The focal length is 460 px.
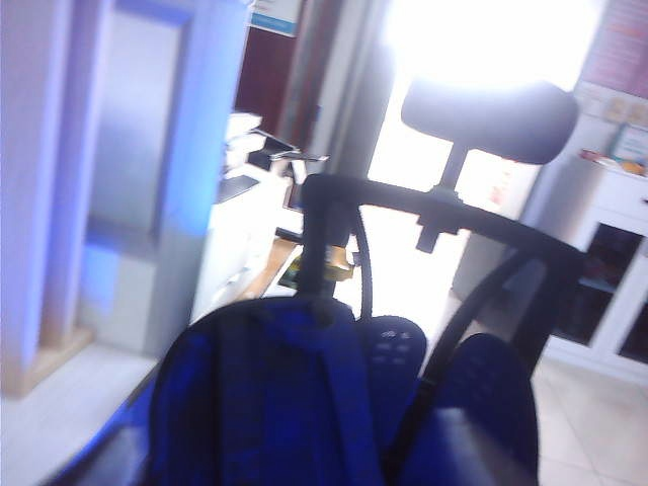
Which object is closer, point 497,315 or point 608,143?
point 497,315

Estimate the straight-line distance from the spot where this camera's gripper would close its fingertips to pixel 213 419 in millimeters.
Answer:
428

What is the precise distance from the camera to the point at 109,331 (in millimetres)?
604

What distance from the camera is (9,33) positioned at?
15.20 inches

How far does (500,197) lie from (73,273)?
277.4 centimetres

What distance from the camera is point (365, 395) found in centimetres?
61.0

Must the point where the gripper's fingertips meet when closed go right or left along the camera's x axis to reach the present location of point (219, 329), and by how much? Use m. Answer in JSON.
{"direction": "left", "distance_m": 0.112}

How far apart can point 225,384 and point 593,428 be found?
2.36m

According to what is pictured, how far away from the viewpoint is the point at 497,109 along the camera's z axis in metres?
0.76

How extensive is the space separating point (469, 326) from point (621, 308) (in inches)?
91.41

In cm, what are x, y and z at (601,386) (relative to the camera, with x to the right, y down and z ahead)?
(157.1, 82.9, 269.5)

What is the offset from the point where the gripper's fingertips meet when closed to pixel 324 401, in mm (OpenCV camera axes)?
(-1, 165, 499)

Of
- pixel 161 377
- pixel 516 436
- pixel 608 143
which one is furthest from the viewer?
pixel 608 143

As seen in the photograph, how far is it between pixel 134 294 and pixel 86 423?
161 mm

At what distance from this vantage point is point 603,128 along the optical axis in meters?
2.87

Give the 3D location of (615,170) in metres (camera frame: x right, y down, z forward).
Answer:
(1.518, -0.396, 2.483)

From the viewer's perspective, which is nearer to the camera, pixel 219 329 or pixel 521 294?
pixel 219 329

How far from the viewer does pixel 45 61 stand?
38.9 cm

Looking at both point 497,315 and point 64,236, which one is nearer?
point 64,236

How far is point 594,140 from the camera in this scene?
9.488ft

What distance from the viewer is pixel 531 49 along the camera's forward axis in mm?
2650

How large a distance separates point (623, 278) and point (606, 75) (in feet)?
3.98

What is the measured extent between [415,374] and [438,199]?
12.70 inches

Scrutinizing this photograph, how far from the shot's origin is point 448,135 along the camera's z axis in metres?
0.79

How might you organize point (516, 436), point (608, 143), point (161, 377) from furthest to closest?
point (608, 143) > point (516, 436) > point (161, 377)

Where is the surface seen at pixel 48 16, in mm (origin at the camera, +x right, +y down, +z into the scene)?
(-235, -188, 379)

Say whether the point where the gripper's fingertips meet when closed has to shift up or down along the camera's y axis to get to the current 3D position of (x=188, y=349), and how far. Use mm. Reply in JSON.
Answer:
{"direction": "down", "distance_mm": 71}
